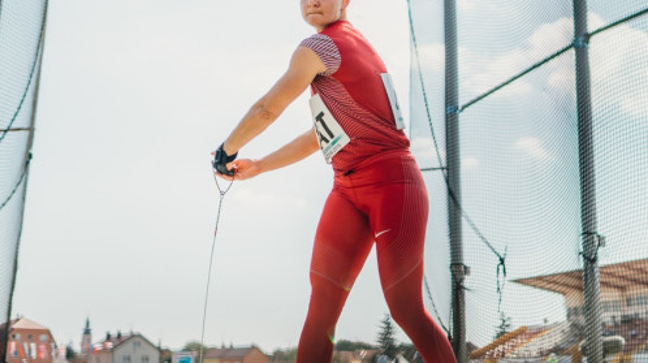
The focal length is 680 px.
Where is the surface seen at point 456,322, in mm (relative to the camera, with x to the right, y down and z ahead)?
(1148, 1232, 6005)

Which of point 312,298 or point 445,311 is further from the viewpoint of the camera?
point 445,311

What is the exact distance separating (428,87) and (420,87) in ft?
0.26

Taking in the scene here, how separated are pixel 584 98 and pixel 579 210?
2.81ft

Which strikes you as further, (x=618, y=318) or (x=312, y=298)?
(x=618, y=318)

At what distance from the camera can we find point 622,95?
523 cm

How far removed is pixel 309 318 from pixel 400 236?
1.35 feet

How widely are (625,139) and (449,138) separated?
5.06 ft

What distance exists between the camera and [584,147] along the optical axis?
17.7 ft

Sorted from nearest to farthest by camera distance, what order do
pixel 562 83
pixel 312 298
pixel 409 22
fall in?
pixel 312 298 → pixel 562 83 → pixel 409 22

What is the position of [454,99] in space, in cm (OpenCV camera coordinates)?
(118, -74, 632)

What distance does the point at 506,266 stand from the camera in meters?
5.57

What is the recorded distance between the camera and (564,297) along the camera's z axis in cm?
548

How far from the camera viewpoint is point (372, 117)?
2.25 m

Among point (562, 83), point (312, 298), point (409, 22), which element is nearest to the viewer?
point (312, 298)

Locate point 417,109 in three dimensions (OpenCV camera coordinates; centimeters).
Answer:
(87, -67, 654)

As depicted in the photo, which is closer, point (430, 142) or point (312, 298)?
point (312, 298)

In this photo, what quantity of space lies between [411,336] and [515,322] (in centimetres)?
371

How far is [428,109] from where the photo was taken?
6302 mm

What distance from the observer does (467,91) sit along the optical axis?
245 inches

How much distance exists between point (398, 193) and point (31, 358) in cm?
5904

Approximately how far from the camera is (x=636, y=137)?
510 centimetres

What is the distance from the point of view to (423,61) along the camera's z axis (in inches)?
252
